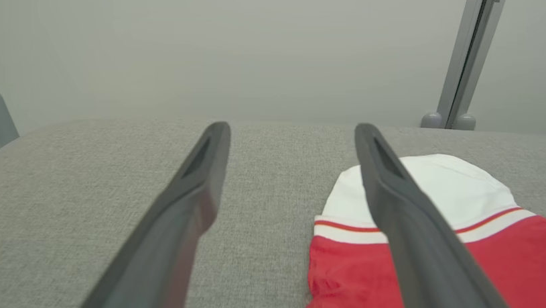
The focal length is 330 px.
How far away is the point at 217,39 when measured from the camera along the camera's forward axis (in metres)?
0.640

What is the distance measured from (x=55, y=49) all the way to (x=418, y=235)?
0.836 meters

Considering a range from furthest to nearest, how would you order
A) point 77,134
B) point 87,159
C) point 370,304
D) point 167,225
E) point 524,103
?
point 524,103, point 77,134, point 87,159, point 370,304, point 167,225

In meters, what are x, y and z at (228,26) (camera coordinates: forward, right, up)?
(0.622, -0.086, 0.247)

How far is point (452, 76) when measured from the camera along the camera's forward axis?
0.622 meters

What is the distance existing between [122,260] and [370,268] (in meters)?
0.178

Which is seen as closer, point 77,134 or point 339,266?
point 339,266

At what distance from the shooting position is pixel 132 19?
64.0 centimetres

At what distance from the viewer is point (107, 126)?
1.389 ft

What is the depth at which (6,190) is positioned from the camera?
317 millimetres

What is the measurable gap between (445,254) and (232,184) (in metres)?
0.249

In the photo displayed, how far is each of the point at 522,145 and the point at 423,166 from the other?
16.0cm

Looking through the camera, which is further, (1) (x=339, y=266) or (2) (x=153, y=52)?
(2) (x=153, y=52)

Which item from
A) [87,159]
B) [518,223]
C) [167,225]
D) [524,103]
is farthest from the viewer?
[524,103]

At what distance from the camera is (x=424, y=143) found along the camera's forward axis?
0.357m

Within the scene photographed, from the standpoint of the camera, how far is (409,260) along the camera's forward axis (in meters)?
0.068

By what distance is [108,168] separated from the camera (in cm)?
33.7

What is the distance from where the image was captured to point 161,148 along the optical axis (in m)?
0.362

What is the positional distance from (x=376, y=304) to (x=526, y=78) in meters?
0.650

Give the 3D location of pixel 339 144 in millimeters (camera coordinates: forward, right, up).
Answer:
(358, 73, 11)

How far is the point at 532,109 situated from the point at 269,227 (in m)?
0.683

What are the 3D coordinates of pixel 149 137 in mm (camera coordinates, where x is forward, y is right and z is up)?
(387, -139, 20)
